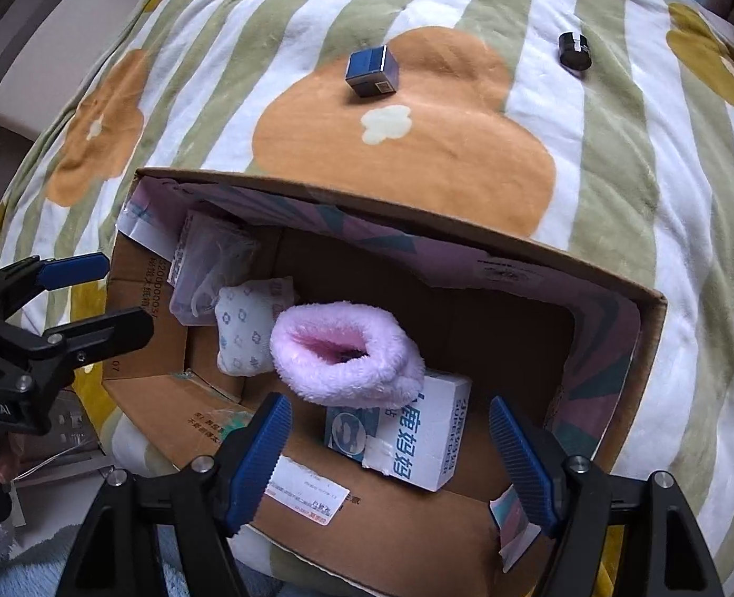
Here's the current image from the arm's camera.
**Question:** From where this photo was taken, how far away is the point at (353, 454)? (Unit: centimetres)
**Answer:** Roughly 18.9 centimetres.

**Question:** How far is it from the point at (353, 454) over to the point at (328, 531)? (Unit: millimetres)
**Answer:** roughly 58 millimetres

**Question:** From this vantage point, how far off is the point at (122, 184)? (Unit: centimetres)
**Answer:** I'd say 34.1 centimetres.

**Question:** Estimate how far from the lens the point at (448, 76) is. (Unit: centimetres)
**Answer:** I'd estimate 24.1 centimetres.

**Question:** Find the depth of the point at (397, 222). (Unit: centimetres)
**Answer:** 12.2 centimetres or so.

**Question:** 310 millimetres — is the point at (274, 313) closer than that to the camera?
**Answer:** yes

